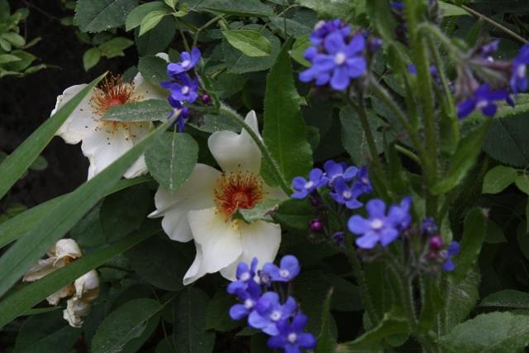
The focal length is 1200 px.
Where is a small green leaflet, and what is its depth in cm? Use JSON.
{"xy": [140, 112], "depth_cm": 55.1}
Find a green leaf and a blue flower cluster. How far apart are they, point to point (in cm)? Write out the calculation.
Green leaf: pixel (284, 120), depth ~ 50.9 cm
Blue flower cluster: pixel (183, 84), depth ~ 49.3 cm
Gap across the image ~ 4.4 cm
Depth gap = 50.9 - 49.3 = 1.6 cm
Straight-line distance = sqrt(gap across the image**2 + depth gap**2) = sqrt(4.4**2 + 1.6**2) = 4.7 cm
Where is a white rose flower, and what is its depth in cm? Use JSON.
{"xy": [221, 205], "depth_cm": 55.6}
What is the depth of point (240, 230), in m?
0.543
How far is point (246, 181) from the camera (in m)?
0.560
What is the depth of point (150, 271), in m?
0.588
